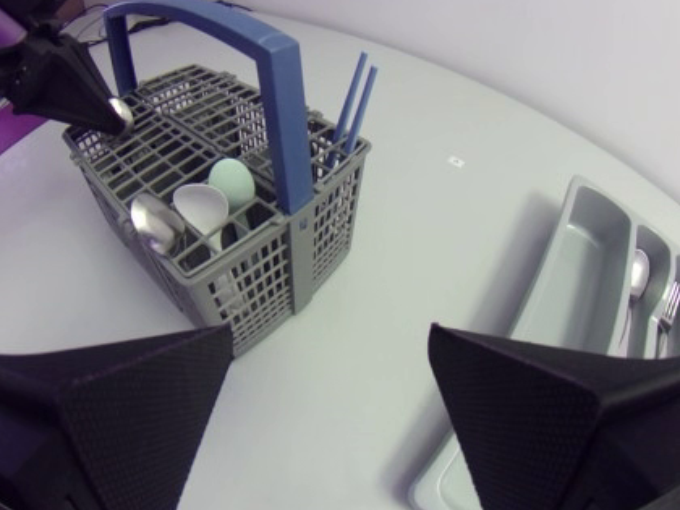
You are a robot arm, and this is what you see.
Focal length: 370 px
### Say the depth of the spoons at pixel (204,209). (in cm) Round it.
19 cm

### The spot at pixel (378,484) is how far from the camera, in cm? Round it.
21 cm

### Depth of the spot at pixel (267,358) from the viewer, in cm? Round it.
26 cm

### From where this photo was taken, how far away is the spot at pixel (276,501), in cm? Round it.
20 cm

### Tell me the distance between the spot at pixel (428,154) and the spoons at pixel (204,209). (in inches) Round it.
12 in

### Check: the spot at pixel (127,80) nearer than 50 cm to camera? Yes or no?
Yes

